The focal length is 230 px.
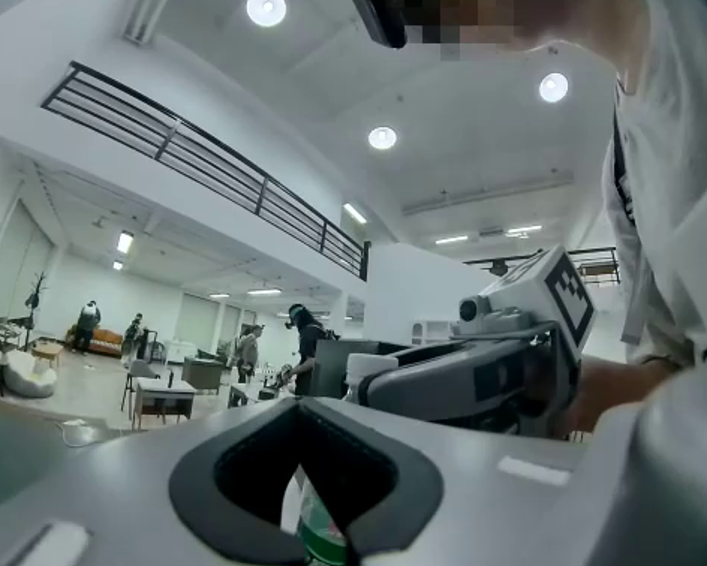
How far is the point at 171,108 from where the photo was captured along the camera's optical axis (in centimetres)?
194.6

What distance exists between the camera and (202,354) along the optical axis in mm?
5437

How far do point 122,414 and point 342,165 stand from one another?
6.563 metres

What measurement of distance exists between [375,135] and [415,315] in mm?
3690

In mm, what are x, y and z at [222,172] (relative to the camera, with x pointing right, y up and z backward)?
(-1793, 1614, -2657)

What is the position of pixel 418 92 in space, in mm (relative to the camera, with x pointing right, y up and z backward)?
(1514, 3807, -3850)

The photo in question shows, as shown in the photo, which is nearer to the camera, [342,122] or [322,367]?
[322,367]

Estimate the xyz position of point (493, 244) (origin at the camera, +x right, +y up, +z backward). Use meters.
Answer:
(5.292, 1.403, -8.167)

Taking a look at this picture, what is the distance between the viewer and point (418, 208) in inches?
287.53

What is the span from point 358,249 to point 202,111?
4.504m

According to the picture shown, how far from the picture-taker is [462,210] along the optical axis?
23.216 ft

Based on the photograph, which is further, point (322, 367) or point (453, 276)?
point (453, 276)

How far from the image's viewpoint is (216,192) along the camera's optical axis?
2.387 meters

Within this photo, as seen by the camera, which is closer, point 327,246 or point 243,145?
point 243,145

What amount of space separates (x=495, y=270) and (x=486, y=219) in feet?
7.550

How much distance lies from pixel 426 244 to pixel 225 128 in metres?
7.613

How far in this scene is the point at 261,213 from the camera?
326.1cm

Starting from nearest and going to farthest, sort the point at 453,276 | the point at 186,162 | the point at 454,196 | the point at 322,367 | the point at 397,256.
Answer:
1. the point at 322,367
2. the point at 186,162
3. the point at 453,276
4. the point at 397,256
5. the point at 454,196

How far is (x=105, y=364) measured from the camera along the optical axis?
3295 millimetres

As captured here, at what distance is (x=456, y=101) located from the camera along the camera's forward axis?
3.911 meters

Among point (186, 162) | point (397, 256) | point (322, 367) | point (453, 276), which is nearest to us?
point (322, 367)

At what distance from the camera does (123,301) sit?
4167mm

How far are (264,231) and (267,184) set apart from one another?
971mm
